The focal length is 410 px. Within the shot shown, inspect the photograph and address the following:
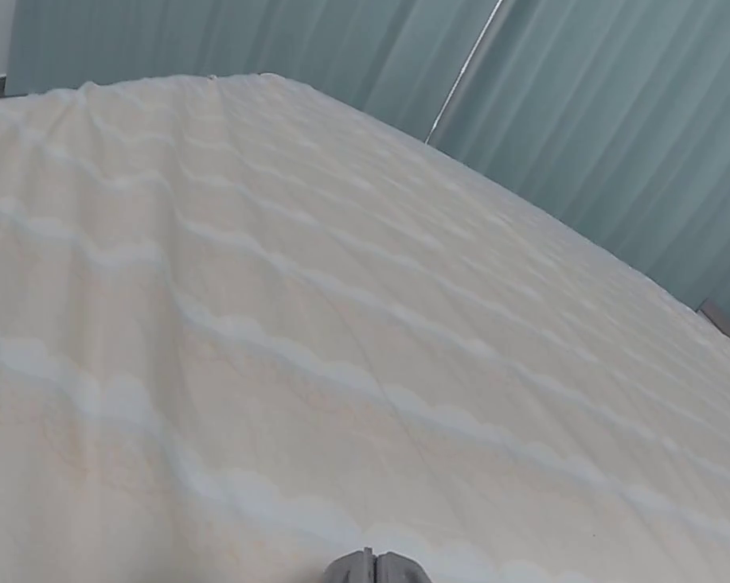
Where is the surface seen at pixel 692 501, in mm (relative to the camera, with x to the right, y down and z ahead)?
(241, 145, 226)

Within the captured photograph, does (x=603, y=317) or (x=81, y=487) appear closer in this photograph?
(x=81, y=487)

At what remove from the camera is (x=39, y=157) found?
0.229 meters

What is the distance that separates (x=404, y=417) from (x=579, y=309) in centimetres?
34.7

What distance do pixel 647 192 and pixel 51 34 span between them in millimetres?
2261

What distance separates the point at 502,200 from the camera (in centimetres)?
78.8

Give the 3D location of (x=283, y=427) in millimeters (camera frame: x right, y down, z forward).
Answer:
(-32, 52, 152)

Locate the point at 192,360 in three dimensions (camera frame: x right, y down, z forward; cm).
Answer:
(-7.1, 2.7, 15.9)

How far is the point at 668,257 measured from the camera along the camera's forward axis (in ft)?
4.260

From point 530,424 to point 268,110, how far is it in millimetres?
556

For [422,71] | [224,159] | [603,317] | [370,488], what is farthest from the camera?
[422,71]

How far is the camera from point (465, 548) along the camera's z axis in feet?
0.444

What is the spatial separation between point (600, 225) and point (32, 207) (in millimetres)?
1468

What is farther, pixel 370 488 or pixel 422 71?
pixel 422 71

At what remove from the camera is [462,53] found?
111.9cm

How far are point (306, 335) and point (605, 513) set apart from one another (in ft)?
0.611

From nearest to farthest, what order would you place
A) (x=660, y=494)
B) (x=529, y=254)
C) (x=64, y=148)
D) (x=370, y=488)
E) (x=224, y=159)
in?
1. (x=370, y=488)
2. (x=660, y=494)
3. (x=64, y=148)
4. (x=224, y=159)
5. (x=529, y=254)

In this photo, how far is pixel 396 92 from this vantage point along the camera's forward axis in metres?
1.199

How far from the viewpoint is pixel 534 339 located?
1.043 feet

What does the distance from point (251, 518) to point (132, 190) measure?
216 mm

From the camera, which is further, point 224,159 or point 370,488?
point 224,159

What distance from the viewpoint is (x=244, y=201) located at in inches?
11.91

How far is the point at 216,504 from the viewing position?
115 millimetres
